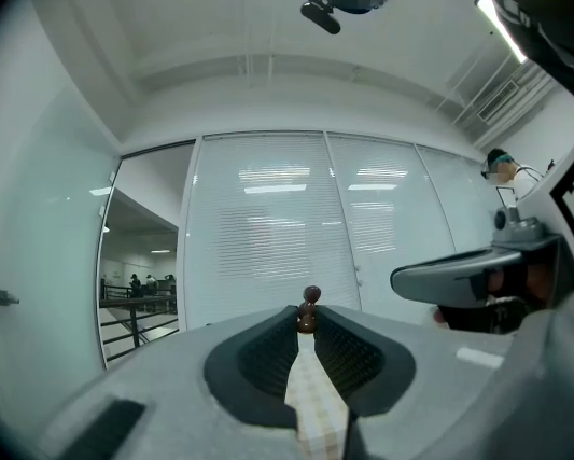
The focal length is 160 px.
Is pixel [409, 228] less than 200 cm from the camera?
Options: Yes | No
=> Yes
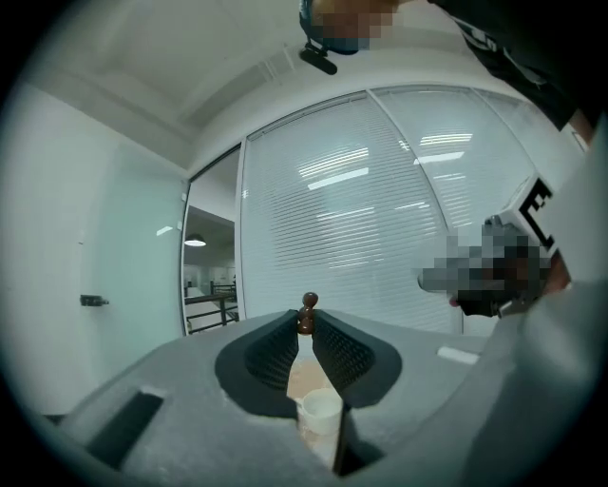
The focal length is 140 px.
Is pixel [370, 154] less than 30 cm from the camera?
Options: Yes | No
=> No
